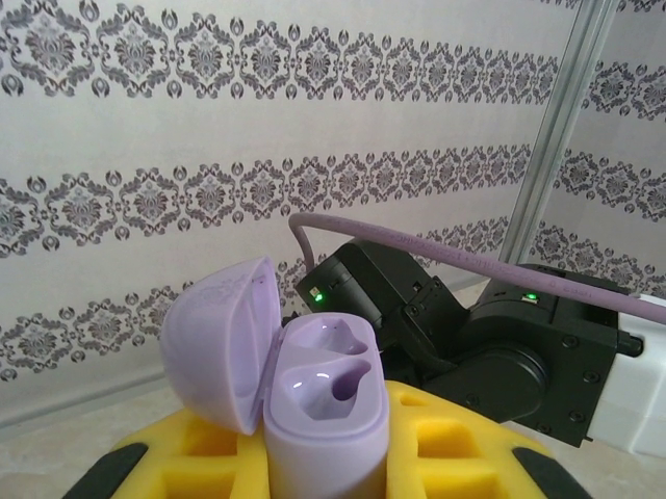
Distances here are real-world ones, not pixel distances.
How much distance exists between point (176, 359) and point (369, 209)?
512mm

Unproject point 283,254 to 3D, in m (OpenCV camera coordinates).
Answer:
(-0.053, 0.002, 0.517)

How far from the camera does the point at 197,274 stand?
463 millimetres

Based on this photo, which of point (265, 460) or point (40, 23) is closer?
point (265, 460)

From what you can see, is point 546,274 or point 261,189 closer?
point 546,274

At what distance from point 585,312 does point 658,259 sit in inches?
22.05

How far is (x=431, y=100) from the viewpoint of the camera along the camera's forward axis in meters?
0.535

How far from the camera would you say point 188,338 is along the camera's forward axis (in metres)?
0.063

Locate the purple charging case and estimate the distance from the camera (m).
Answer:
(326,399), 0.075 m

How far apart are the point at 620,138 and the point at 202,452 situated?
2.444 feet

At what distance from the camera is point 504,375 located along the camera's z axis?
0.581 ft

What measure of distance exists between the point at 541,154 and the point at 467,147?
0.181 meters

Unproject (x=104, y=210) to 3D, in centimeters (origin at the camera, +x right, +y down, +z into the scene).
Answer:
(-20.8, -4.0, 38.2)

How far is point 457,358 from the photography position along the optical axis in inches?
7.82

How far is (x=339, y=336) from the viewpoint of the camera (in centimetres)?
9.0

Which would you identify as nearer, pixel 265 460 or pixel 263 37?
pixel 265 460

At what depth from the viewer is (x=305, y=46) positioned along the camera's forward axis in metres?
0.416

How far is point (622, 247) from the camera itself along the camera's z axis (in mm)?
638
